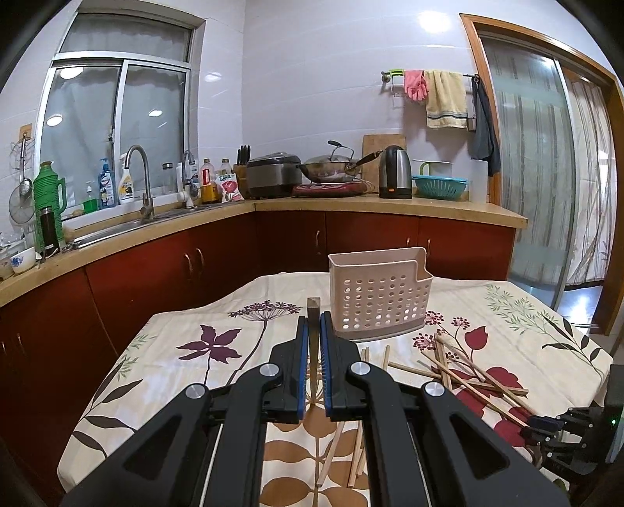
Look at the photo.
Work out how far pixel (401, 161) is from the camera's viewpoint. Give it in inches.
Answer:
34.7 inches
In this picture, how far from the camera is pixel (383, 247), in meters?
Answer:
0.861 meters
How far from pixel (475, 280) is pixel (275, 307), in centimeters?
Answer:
59.5 centimeters
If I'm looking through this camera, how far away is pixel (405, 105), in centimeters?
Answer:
108.8 centimeters
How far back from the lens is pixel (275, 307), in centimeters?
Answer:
54.9 centimeters
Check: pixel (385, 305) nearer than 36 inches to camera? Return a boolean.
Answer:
true
